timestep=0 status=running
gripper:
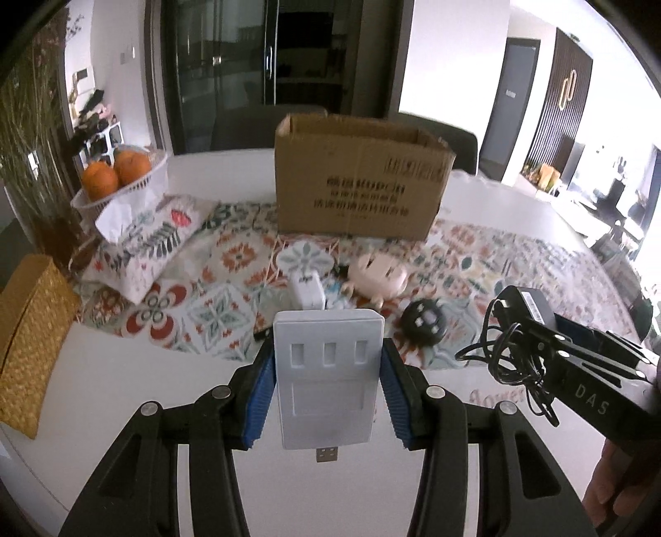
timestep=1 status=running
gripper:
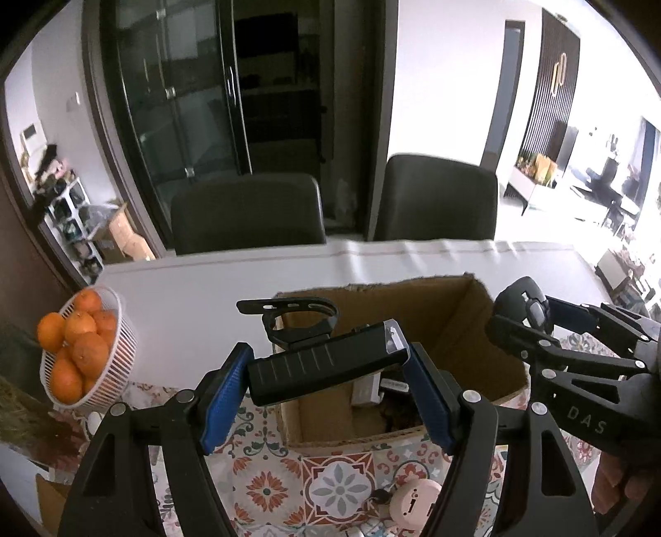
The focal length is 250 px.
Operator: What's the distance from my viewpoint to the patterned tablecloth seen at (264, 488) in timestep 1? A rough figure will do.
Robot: About 24cm
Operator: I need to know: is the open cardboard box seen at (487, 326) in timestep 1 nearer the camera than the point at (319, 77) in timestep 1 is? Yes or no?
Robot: Yes
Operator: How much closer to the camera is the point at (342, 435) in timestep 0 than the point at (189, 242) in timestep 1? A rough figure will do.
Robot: 44cm
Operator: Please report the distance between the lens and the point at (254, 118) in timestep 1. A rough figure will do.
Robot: About 135cm
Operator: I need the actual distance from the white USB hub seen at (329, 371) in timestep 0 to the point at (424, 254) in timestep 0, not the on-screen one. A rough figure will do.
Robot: About 31cm
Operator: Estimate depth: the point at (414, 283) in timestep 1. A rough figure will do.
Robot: About 26cm
